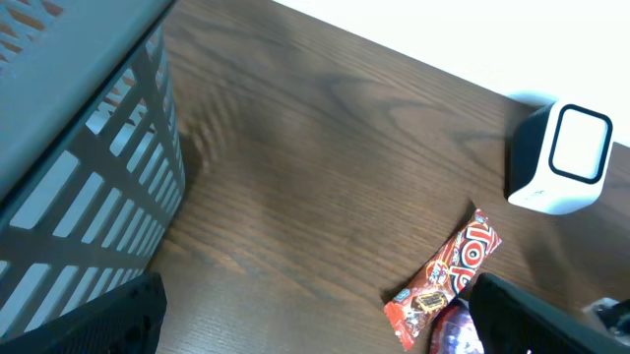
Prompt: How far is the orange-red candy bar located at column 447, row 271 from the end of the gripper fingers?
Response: 29.9 centimetres

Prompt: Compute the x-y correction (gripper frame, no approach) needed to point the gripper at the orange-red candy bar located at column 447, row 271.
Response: right 14.3 centimetres, down 17.3 centimetres

